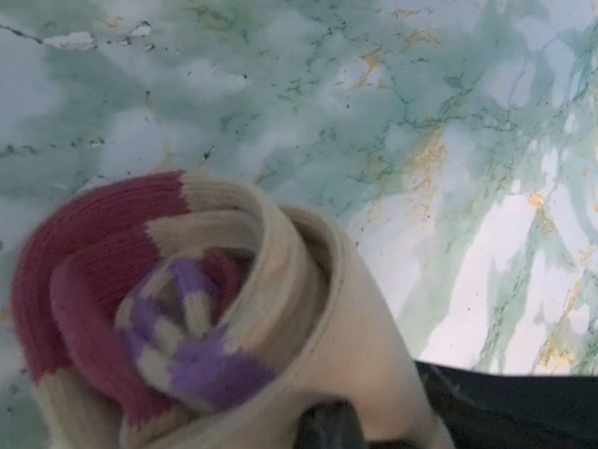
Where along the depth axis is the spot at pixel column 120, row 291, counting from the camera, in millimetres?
114
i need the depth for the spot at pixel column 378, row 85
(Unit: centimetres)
18.2
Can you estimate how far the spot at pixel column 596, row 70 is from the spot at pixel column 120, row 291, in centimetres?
33.7
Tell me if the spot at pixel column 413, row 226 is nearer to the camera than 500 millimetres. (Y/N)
Y
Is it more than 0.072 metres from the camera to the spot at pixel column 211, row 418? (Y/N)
Y
